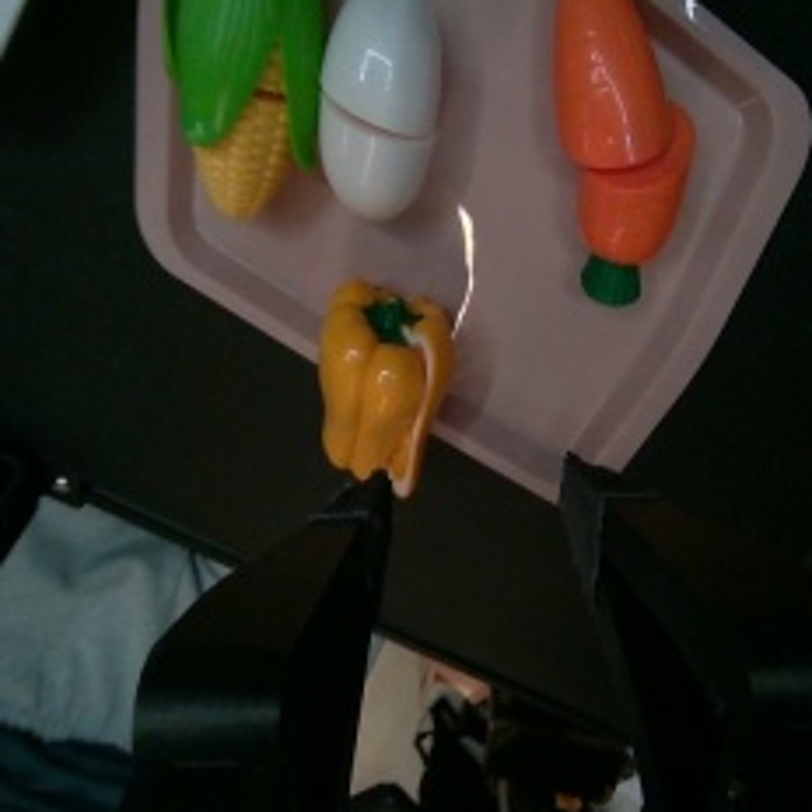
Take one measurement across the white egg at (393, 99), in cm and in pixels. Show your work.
True size ≈ 3.6 cm
Endpoints: (325, 95), (440, 102)
Size in pixels = √((440 − 325)² + (102 − 95)²) = 115 px
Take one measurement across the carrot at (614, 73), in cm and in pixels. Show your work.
True size ≈ 3.1 cm
Endpoints: (554, 73), (656, 73)
Size in pixels = 656 − 554 = 102 px
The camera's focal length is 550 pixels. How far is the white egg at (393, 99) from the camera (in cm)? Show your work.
Distance = focal length × true size ÷ size in pixels = 550 × 3.6 ÷ 115 = 17.2 cm
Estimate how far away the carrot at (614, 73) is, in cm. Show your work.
Distance = focal length × true size ÷ size in pixels = 550 × 3.1 ÷ 102 = 16.7 cm
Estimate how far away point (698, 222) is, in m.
0.203
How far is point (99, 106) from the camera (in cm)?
21.3
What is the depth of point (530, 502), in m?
0.260
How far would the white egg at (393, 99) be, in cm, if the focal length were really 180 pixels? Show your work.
Distance = focal length × true size ÷ size in pixels = 180 × 3.6 ÷ 115 = 5.6 cm
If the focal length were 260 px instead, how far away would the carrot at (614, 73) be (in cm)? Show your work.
Distance = focal length × true size ÷ size in pixels = 260 × 3.1 ÷ 102 = 7.9 cm
